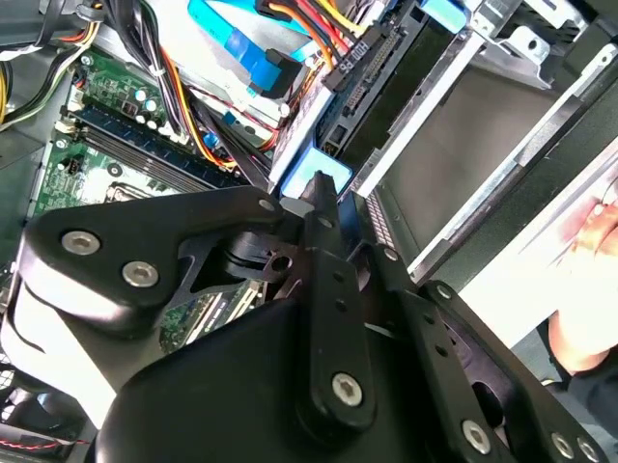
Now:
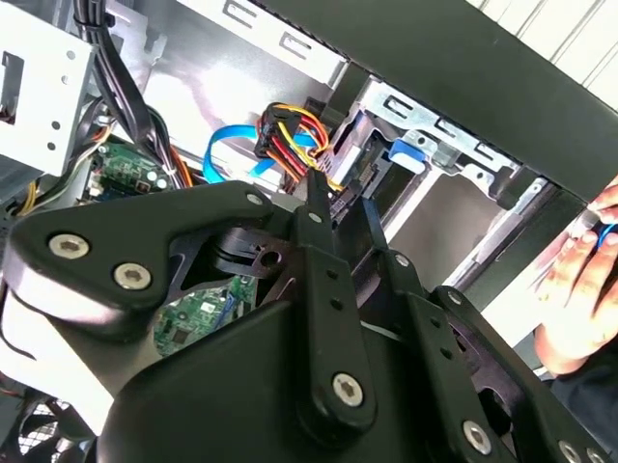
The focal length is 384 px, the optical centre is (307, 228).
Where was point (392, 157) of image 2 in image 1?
[426, 9]
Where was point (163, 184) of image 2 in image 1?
[153, 107]
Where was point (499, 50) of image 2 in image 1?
out of view
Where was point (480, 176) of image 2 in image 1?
[533, 45]
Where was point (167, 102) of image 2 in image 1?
[162, 13]
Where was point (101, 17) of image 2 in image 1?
out of view
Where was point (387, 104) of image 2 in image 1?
out of view
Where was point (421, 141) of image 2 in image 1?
out of view
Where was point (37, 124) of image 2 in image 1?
out of view
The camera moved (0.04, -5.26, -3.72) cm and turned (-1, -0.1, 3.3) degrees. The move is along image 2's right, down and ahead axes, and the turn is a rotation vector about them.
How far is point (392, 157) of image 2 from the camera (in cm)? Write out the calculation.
Same point in image 1: (426, 9)
Lens distortion: small
Corrected for the turn = (426, 9) rotated by (1, 0.1, -3.3) degrees = (415, -7)
Shift in y = -7 - 157 = -164 px
Pixels from centre = -7 - 228 = -235 px
Depth = (focal length * move down - pixels from centre * move ahead) / shift = (384 * (-5.26) - (-235) * (-3.72)) / (-164) = (-2019.84 - 874.2) / (-164) = -2894.04 / (-164) = 17.6 cm
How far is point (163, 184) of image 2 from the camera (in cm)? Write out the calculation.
Same point in image 1: (153, 107)
Lens distortion: small
Corrected for the turn = (153, 107) rotated by (1, 0.1, -3.3) degrees = (146, 109)
Shift in y = 109 - 184 = -75 px
Pixels from centre = 109 - 228 = -119 px
Depth = (focal length * move down - pixels from centre * move ahead) / shift = (384 * (-5.26) - (-119) * (-3.72)) / (-75) = (-2019.84 - 442.68) / (-75) = -2462.52 / (-75) = 32.8 cm
